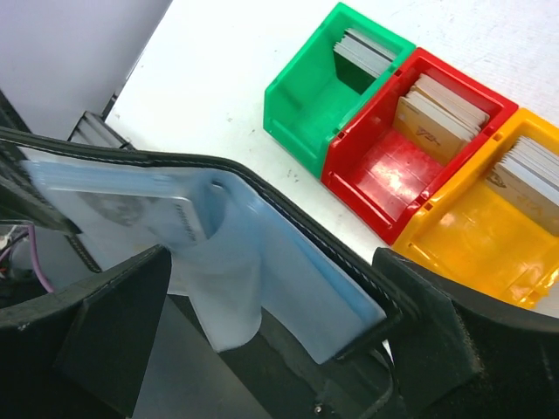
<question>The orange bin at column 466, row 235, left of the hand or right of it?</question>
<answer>right</answer>
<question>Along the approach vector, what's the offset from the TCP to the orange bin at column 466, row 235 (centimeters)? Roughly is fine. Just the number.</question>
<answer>14</answer>
